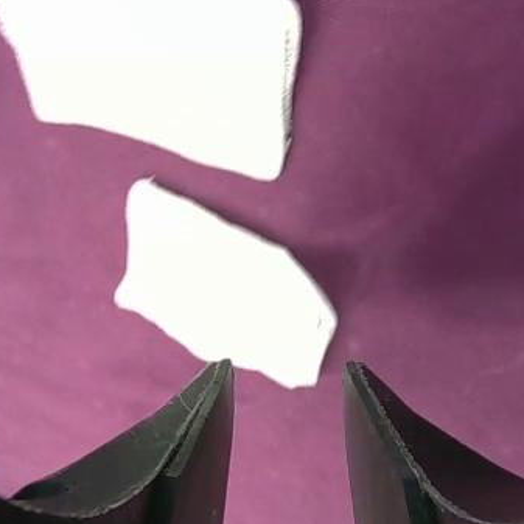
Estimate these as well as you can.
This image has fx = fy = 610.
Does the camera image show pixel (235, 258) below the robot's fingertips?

No

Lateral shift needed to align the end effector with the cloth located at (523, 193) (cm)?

Right 5.0 centimetres

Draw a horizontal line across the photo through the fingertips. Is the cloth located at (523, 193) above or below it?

Above

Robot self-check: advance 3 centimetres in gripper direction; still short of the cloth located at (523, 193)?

No

